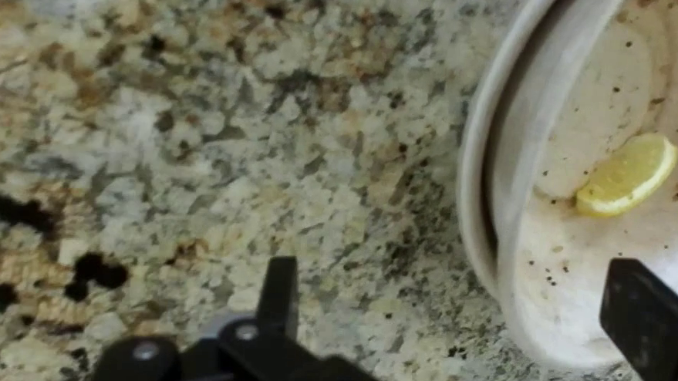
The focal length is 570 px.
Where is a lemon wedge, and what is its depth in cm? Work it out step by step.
Position in the image: (629, 176)
Edges: (608, 156), (644, 199)
Apparent size = √((644 − 608)² + (199 − 156)²) = 56 px
Physical size ≈ 2.9 cm
Depth = focal length × physical size ÷ apparent size = 570 × 2.9 ÷ 56 = 29.5 cm
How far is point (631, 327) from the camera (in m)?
0.146
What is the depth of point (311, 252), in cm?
27.9
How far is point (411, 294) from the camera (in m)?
0.313
